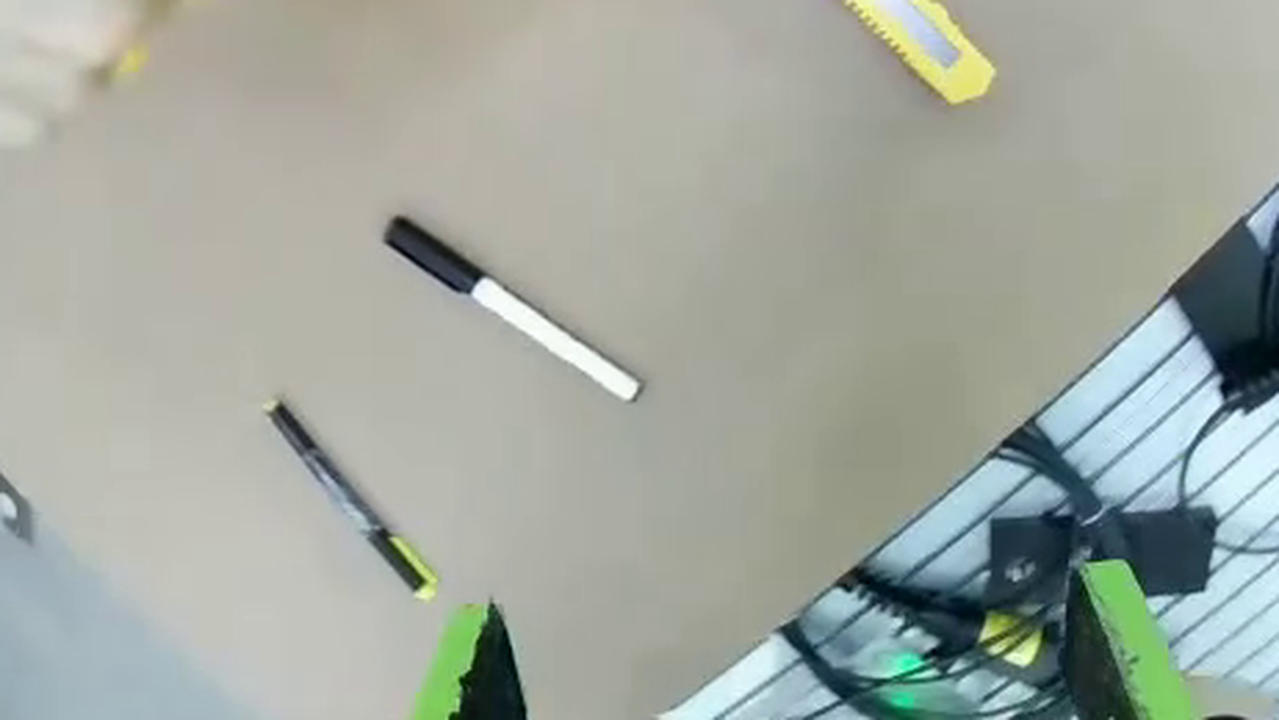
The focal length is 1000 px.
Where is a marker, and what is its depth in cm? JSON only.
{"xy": [408, 239], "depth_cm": 43.7}
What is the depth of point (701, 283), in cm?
43.2
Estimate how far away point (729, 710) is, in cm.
70.1
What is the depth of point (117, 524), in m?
0.55
